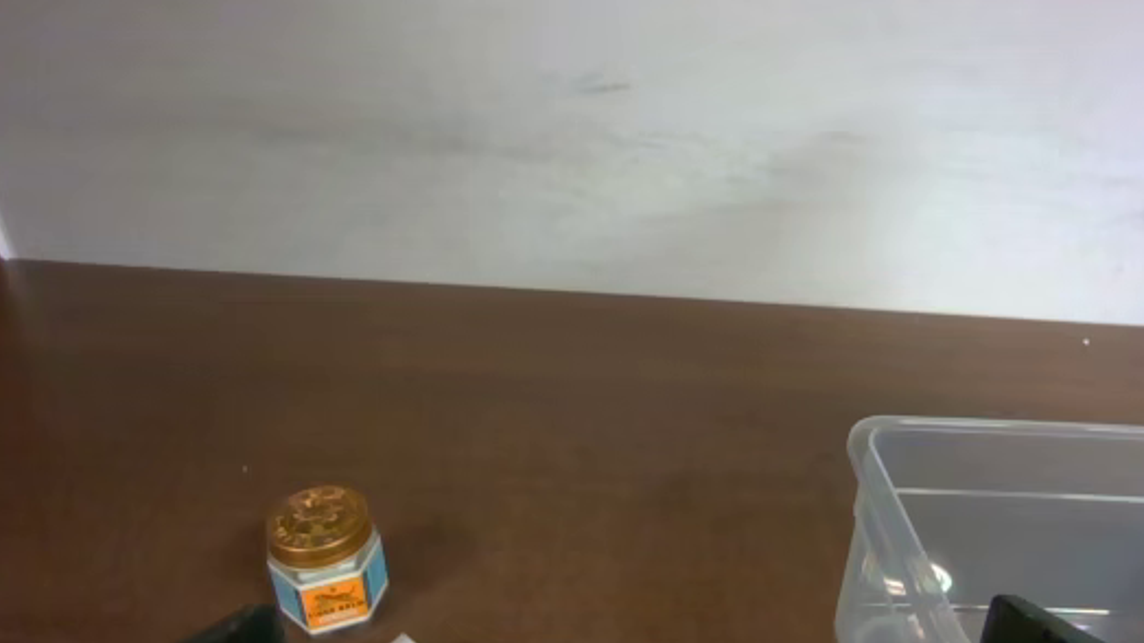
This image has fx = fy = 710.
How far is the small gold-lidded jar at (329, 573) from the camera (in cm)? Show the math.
Physical size ≈ 5.7 cm
Edge pixels: (307, 491), (344, 626)
Apparent size = sqrt((344 - 307)^2 + (626 - 491)^2) = 140 px
Distance from the camera = focal length * physical size / apparent size = 710 * 5.7 / 140 = 28.9 cm
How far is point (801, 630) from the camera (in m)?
0.314
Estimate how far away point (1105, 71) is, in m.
0.541
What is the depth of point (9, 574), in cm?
30.8
